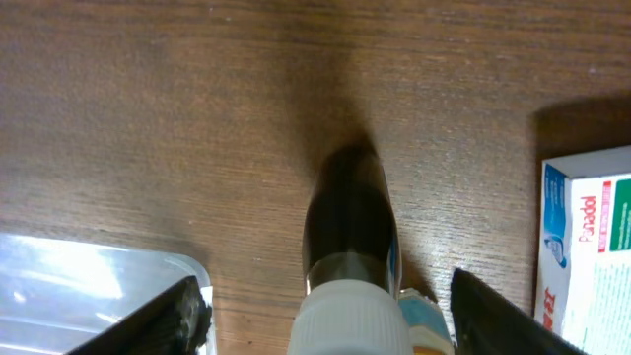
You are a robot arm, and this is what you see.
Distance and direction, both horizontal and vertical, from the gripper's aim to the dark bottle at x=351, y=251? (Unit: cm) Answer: right by 1.1, up by 1.4
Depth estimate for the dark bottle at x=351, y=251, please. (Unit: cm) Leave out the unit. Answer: 9.1
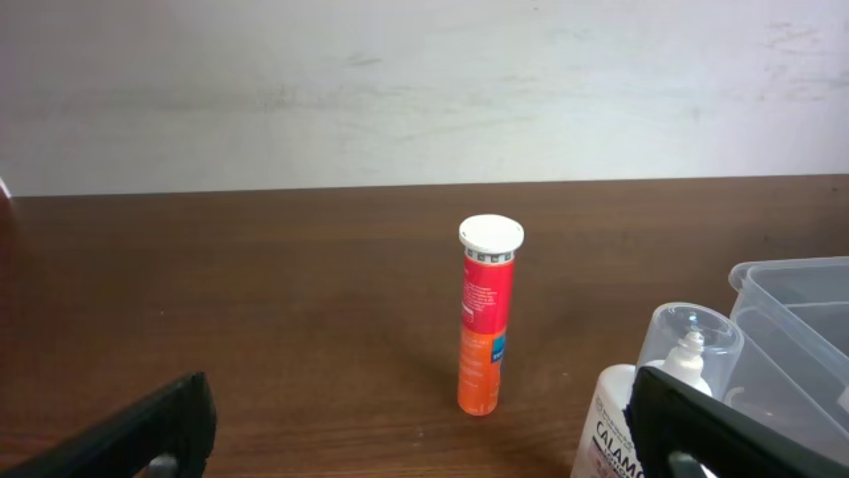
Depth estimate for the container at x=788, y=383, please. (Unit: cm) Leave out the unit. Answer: 23.9
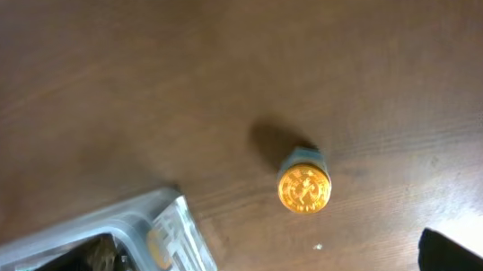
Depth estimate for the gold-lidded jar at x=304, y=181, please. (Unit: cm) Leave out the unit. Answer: 21.9
